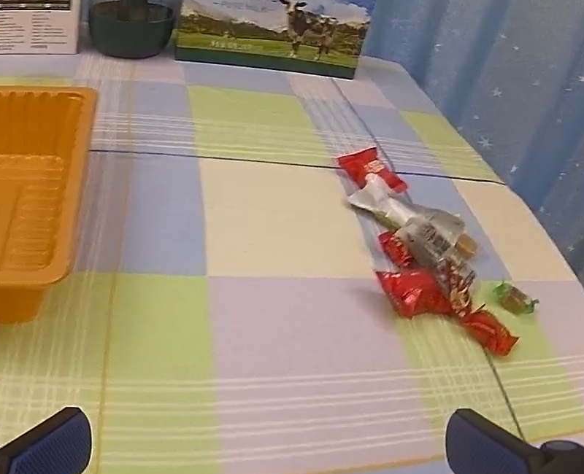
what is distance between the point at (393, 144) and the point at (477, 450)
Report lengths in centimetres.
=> My estimate is 59.0 centimetres.
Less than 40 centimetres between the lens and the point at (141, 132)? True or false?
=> false
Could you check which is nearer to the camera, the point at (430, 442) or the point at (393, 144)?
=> The point at (430, 442), I think.
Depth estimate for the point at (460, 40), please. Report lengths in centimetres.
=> Maybe 95.2 centimetres.
